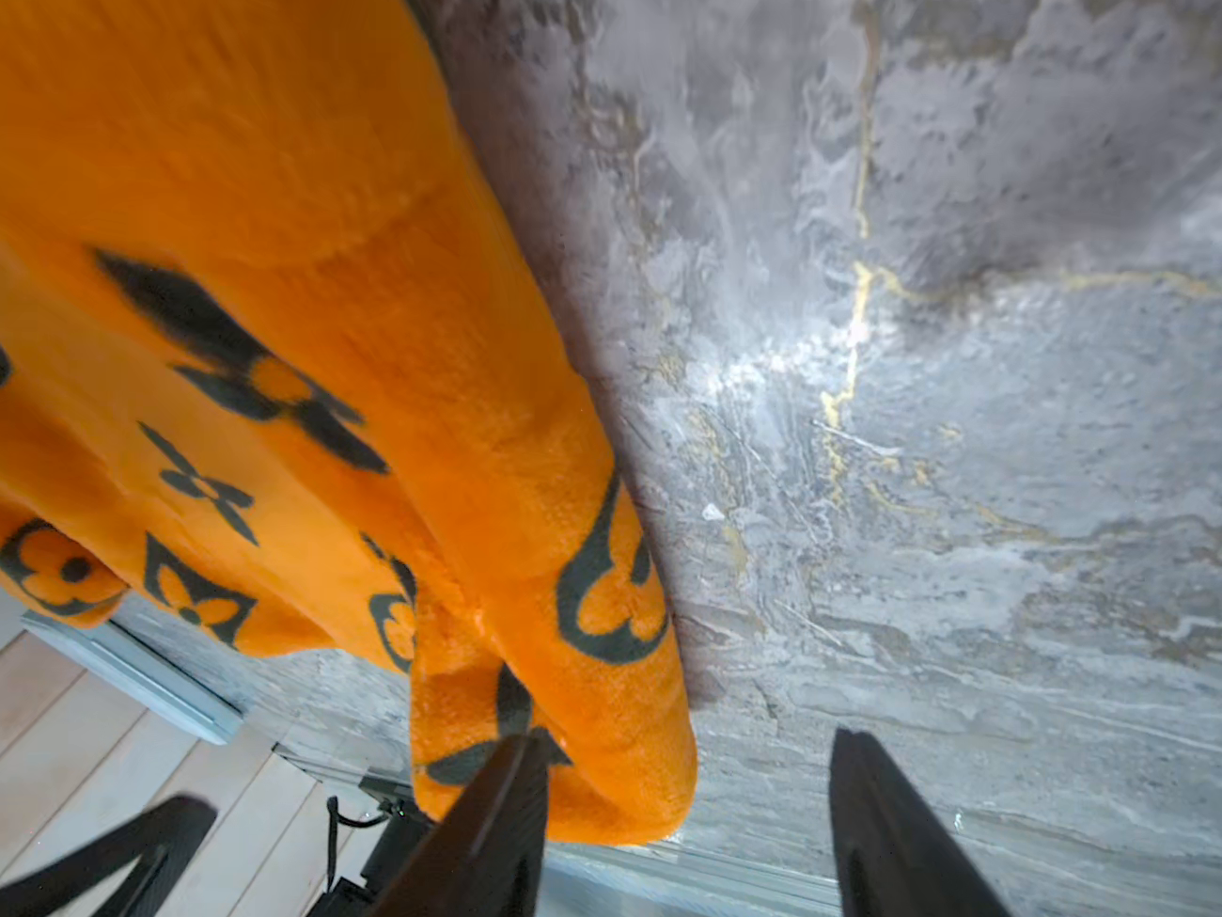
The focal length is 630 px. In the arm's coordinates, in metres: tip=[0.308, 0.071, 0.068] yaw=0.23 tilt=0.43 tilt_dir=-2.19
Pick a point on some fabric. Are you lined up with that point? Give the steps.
Fabric: at (175, 78)
Spot straight below the gripper: (797, 474)
Gap right in the picture ≈ -0.073 m
Gap up in the picture ≈ 0.079 m
Picture right, in the arm's axes = (cos(yaw), sin(yaw)) = (cos(0.23), sin(0.23)) = (0.974, 0.228)
Picture up, in the arm's axes = (-sin(yaw), cos(yaw)) = (-0.228, 0.974)
Move = gap right × picture right + gap up × picture up = -0.073 × (0.974, 0.228) + 0.079 × (-0.228, 0.974) = (-0.089, 0.060) m
Target = tip + move = (0.308, 0.071) + (-0.089, 0.060) = (0.219, 0.131) m
Distance to move = √((-0.089)² + 0.060²) = 0.107 m
Lined up (within 0.02 m)? 0.107 ≥ 0.02, so no
